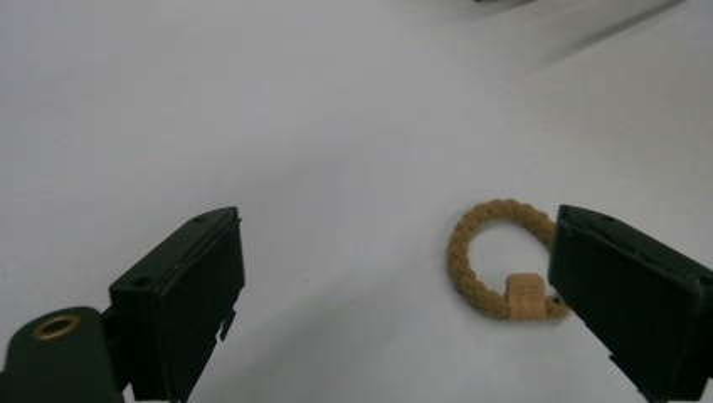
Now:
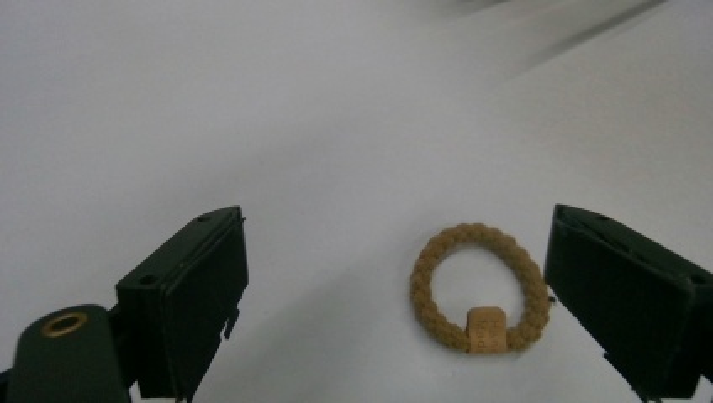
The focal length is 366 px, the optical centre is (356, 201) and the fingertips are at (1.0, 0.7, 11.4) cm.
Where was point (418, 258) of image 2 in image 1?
[454, 231]
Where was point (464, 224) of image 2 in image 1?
[498, 199]
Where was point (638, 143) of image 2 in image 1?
[660, 132]
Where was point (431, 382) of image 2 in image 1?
[471, 347]
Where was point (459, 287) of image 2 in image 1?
[496, 257]
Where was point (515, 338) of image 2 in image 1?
[553, 305]
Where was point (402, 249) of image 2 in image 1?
[435, 226]
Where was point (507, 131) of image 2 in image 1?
[530, 120]
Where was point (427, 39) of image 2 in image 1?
[447, 38]
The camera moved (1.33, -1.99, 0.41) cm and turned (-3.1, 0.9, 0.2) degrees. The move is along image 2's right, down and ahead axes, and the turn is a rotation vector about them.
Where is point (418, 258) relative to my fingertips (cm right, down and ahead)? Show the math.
In image 1: (454, 231)
Lens distortion: small
With the camera's turn undone = (454, 231) rotated by (3.1, -0.9, -0.2) degrees = (448, 211)
Parallax in y = 211 - 258 = -47 px
Pixels from centre = 211 - 201 = 10 px
Depth = (focal length * move down - pixels from centre * move ahead) / parallax = (366 * (-1.99) - 10 * 0.41) / (-47) = (-728.34 - 4.1) / (-47) = -732.44 / (-47) = 15.6 cm
Right of the camera = (x - centre x) * depth / focal length = (418 - 356) * 15.6 / 366 = 2.6 cm
Down from the camera = (y - centre y) * depth / focal length = (258 - 201) * 15.6 / 366 = 2.4 cm
From the fingertips = (right, down, depth) - fingertips = (2.6, 2.4, 15.6) - (1.0, 0.7, 11.4) = (1.6, 1.7, 4.2) cm
Between the fingers? no
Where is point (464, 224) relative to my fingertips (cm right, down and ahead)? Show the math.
In image 1: (498, 199)
Lens distortion: small
With the camera's turn undone = (498, 199) rotated by (3.1, -0.9, -0.2) degrees = (492, 179)
Parallax in y = 179 - 224 = -45 px
Pixels from centre = 179 - 201 = -22 px
Depth = (focal length * move down - pixels from centre * move ahead) / parallax = (366 * (-1.99) - (-22) * 0.41) / (-45) = (-728.34 - (-9.02)) / (-45) = -719.32 / (-45) = 16.0 cm
Right of the camera = (x - centre x) * depth / focal length = (464 - 356) * 16.0 / 366 = 4.7 cm
Down from the camera = (y - centre y) * depth / focal length = (224 - 201) * 16.0 / 366 = 1.0 cm
From the fingertips = (right, down, depth) - fingertips = (4.7, 1.0, 16.0) - (1.0, 0.7, 11.4) = (3.7, 0.3, 4.6) cm
Between the fingers? no
